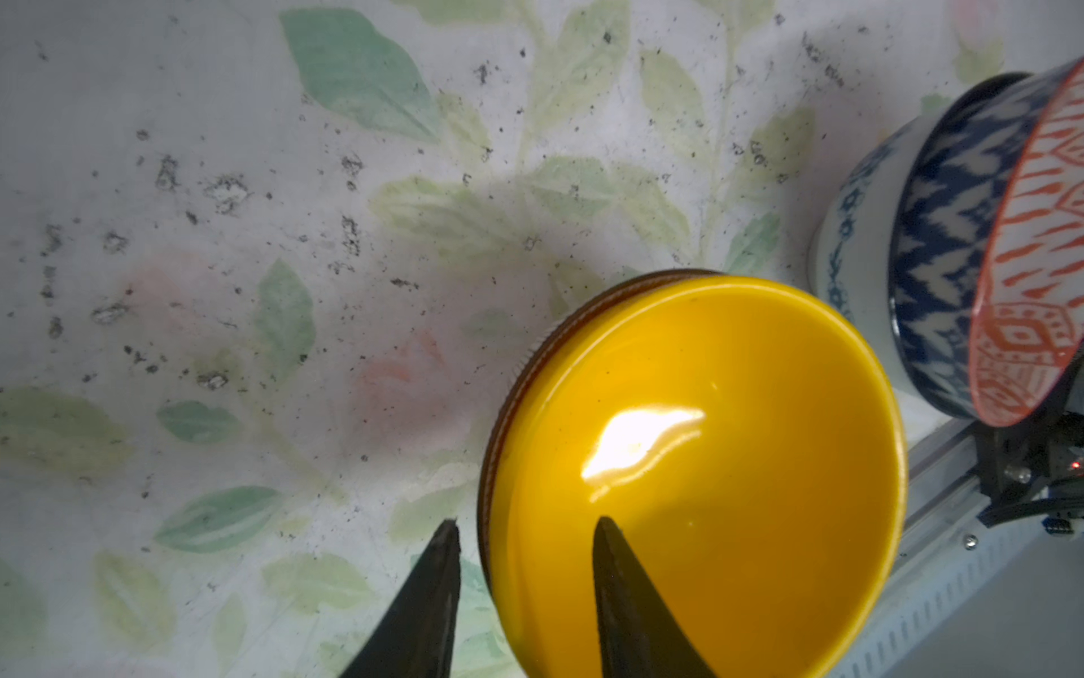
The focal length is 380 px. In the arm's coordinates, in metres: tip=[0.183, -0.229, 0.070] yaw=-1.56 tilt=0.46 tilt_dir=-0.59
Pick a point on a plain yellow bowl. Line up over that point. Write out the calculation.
Plain yellow bowl: at (702, 415)
Where the gripper would land: (483, 447)
Offset right in the picture ≈ 0.063 m
Offset up in the picture ≈ 0.021 m
Picture right, in the arm's axes = (cos(yaw), sin(yaw)) = (cos(-1.56), sin(-1.56)) = (0.011, -1.000)
Picture up, in the arm's axes = (-sin(yaw), cos(yaw)) = (1.000, 0.011)
Move = offset right · picture right + offset up · picture up = 0.063 · (0.011, -1.000) + 0.021 · (1.000, 0.011) = (0.022, -0.063) m
Target = tip + move = (0.183, -0.229) + (0.022, -0.063) = (0.205, -0.292) m
Distance to move = √(0.022² + (-0.063)²) = 0.067 m
Already lined up (within 0.02 m)? 0.067 ≥ 0.02, so no
